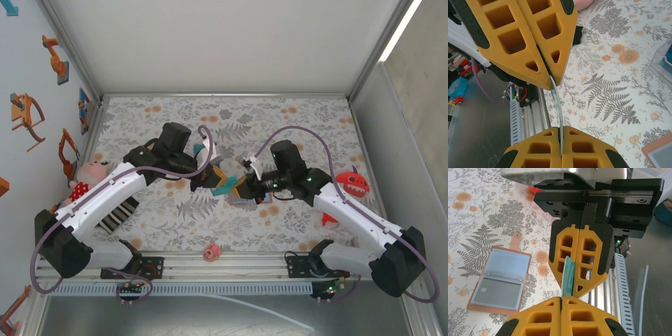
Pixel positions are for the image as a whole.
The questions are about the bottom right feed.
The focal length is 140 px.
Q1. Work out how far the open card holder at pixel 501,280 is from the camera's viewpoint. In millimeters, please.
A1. around 318 millimeters

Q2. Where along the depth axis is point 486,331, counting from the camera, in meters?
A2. around 0.269 meters

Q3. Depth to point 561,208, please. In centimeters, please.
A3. around 13.1 centimeters

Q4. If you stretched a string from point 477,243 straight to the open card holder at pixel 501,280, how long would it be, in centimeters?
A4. around 12.3 centimeters

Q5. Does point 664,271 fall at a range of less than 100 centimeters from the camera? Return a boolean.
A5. true

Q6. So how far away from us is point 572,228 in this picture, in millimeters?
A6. around 115 millimeters

